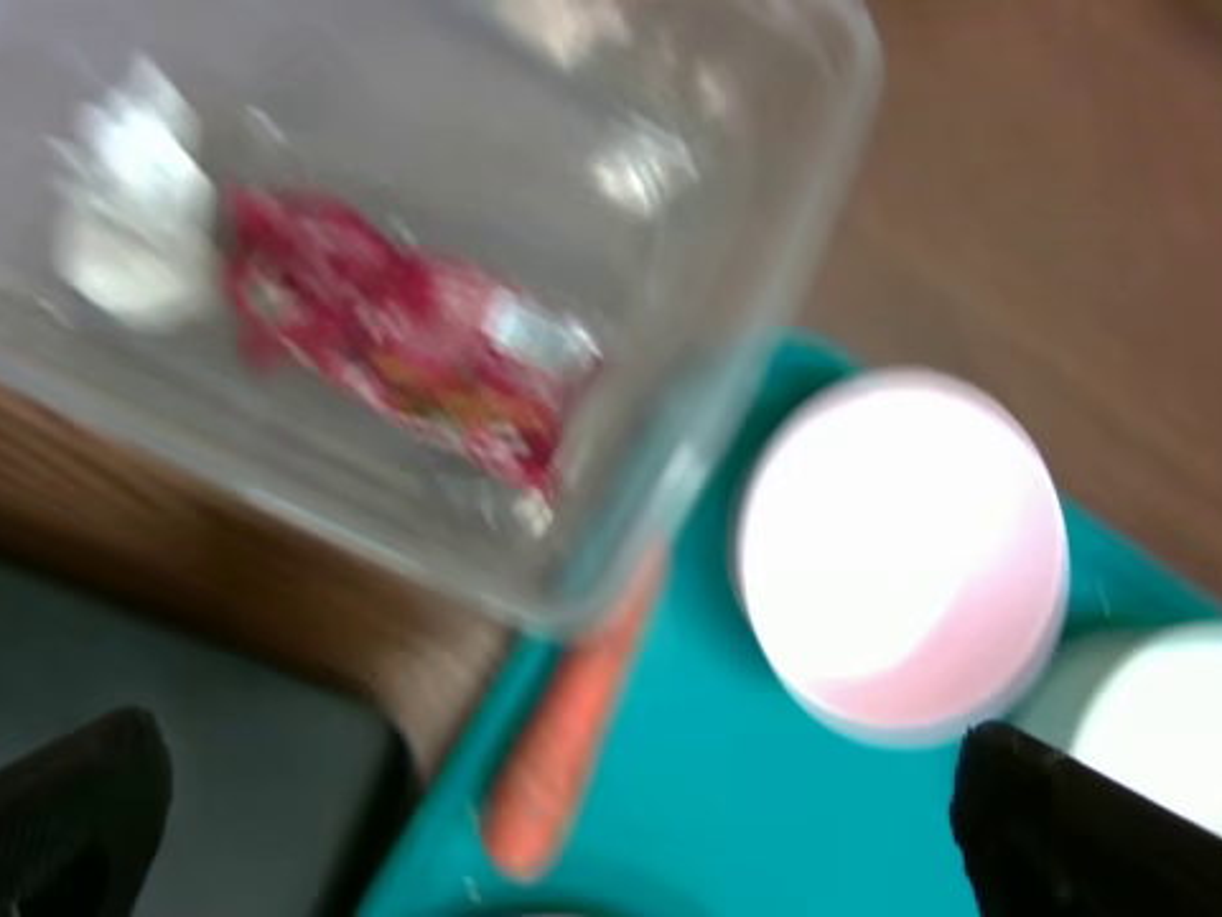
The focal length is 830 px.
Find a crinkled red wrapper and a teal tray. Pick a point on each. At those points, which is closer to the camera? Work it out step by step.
Crinkled red wrapper: pixel (395, 319), depth: about 26.6 cm
Teal tray: pixel (752, 816), depth: about 31.9 cm
Compare the depths: 26.6 < 31.9
Closer: crinkled red wrapper
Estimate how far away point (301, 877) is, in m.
0.288
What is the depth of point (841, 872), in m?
0.326
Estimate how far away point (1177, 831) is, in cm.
6.7
